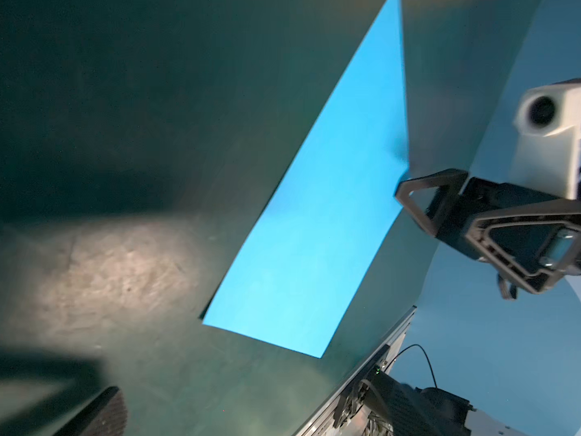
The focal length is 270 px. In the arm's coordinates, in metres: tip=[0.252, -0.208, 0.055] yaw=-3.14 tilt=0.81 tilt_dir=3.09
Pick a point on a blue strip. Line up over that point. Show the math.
Blue strip: at (294, 275)
Going straight down, the gripper lands at: (189, 313)
Error right in the image ≈ 0.075 m
Error up in the image ≈ -0.021 m (measured in the arm's xy plane; from this camera angle, the point appears above the landing spot)
Image right, in the arm's axes = (cos(yaw), sin(yaw)) = (cos(-3.14), sin(-3.14)) = (-1.000, -0.002)
Image up, in the arm's axes = (-sin(yaw), cos(yaw)) = (0.002, -1.000)
Move = error right · image right + error up · image up = 0.075 · (-1.000, -0.002) + (-0.021) · (0.002, -1.000) = (-0.075, 0.021) m
Target = tip + move = (0.252, -0.208) + (-0.075, 0.021) = (0.177, -0.187) m
Distance to move = √((-0.075)² + 0.021²) = 0.078 m
Lined up before moving (within 0.02 m)? 0.078 ≥ 0.02, so no
